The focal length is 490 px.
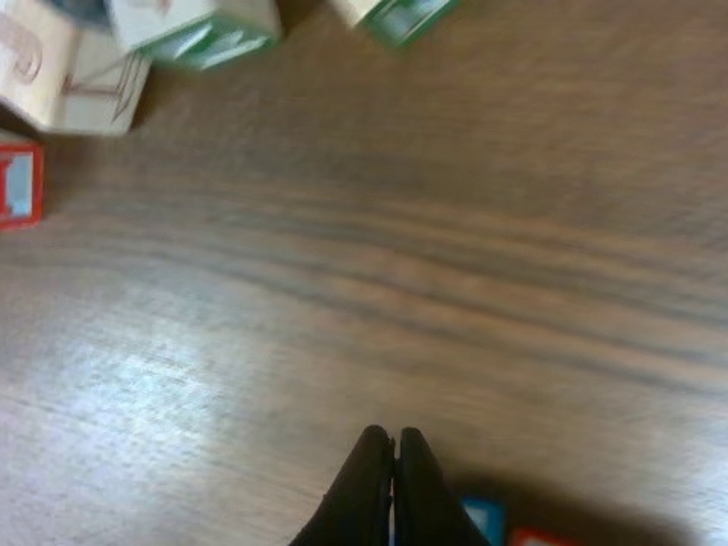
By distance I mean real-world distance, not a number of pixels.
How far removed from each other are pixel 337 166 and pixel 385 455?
8.8 cm

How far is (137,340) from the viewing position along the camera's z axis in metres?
0.184

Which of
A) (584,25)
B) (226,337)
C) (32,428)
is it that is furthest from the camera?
(32,428)

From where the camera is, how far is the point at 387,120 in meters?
0.136

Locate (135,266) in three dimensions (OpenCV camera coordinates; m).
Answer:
(-0.080, -0.002, 0.177)

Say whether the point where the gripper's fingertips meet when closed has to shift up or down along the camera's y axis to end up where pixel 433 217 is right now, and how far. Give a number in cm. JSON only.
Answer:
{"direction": "up", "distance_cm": 5.0}

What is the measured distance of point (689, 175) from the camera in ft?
0.373

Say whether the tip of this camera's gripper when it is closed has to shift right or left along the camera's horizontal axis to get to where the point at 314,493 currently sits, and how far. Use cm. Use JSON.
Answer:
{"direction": "left", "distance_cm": 2.2}

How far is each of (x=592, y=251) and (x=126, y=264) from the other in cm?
15.3

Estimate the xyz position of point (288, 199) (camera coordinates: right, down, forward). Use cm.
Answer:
(-2.3, -2.2, 15.2)

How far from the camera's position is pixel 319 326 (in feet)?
0.515

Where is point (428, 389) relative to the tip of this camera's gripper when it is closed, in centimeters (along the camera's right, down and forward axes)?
(1.5, 0.1, 5.4)

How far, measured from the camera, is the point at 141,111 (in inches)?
6.44

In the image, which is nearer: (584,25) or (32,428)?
(584,25)

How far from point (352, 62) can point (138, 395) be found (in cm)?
14.3

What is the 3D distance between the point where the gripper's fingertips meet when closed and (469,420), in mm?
59

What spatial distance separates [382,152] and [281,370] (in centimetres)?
7.9

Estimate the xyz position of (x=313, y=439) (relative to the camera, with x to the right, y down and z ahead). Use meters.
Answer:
(-0.017, 0.056, 0.166)

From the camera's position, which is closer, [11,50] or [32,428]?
[11,50]

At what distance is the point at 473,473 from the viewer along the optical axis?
0.149m

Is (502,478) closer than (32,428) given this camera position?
Yes

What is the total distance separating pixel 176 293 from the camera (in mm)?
174

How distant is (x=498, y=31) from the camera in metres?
0.122

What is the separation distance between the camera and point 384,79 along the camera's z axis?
0.134m

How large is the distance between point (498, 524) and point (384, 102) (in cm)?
12.8

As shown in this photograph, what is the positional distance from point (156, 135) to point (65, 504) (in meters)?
0.165

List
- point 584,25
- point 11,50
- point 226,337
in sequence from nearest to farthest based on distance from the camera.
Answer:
point 584,25, point 11,50, point 226,337
